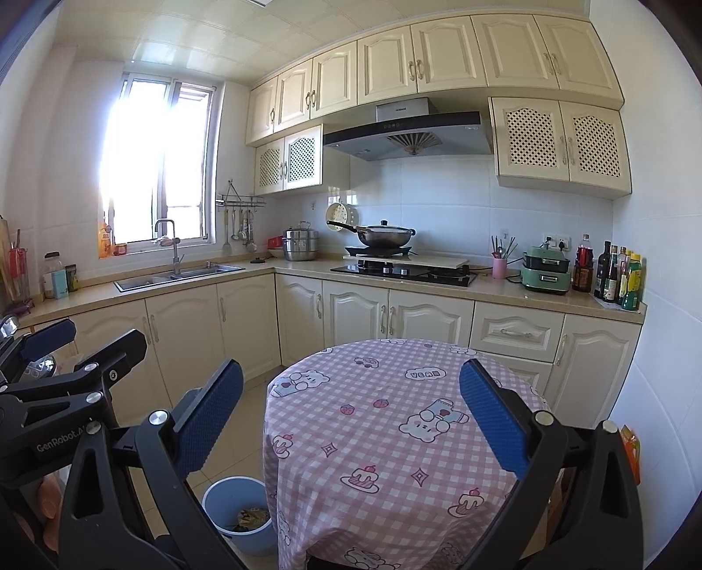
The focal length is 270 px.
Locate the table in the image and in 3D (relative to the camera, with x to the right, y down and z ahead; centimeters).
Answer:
(386, 420), at (6.3, 23.8, 43.1)

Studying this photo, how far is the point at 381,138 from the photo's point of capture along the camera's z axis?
1.301 meters

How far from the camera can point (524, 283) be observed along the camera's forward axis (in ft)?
3.460

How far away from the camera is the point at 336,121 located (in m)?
1.569

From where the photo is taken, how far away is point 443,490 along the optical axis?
265mm

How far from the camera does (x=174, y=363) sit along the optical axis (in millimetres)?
1165

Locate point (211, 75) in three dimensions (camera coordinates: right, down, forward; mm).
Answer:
(-1130, -1704, 1484)

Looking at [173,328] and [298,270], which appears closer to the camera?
[173,328]

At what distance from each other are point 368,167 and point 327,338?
1.227 meters

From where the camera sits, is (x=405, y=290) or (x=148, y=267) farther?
(x=148, y=267)

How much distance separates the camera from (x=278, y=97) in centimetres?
165.9

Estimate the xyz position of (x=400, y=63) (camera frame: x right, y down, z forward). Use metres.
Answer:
(0.276, -1.234, 1.113)

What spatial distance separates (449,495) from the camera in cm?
25.5

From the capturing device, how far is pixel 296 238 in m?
1.952

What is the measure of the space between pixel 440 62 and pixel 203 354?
2035mm

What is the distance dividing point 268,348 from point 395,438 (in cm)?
148.6

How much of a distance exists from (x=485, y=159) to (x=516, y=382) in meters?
1.379
